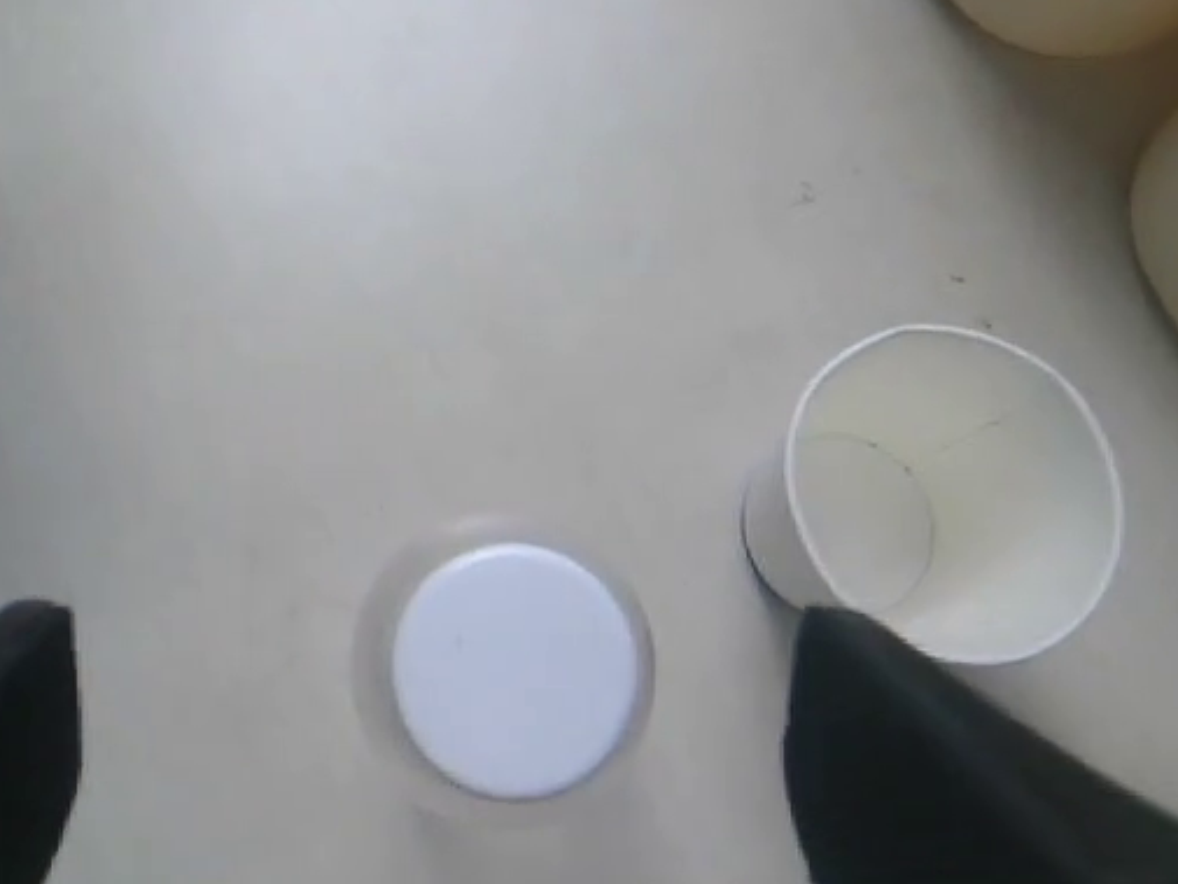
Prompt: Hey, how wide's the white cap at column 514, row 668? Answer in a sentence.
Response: The white cap at column 514, row 668 has a width of 3.8 centimetres.

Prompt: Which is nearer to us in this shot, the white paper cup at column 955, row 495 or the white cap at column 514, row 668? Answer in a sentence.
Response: Out of the white paper cup at column 955, row 495 and the white cap at column 514, row 668, closest to the camera is the white cap.

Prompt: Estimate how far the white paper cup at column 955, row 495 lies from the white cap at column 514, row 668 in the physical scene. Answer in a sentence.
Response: Taking depth into account, the white cap at column 514, row 668 and the white paper cup at column 955, row 495 are 19.2 centimetres apart.

